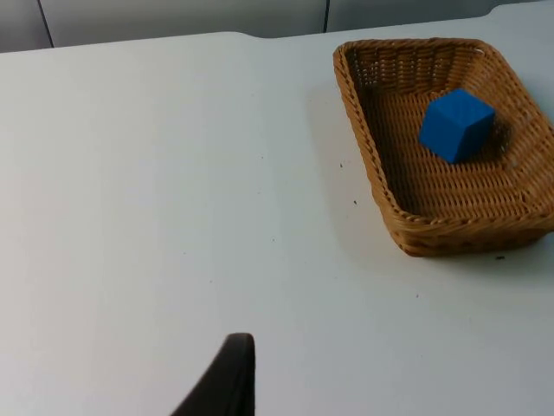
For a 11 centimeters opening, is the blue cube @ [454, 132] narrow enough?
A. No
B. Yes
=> B
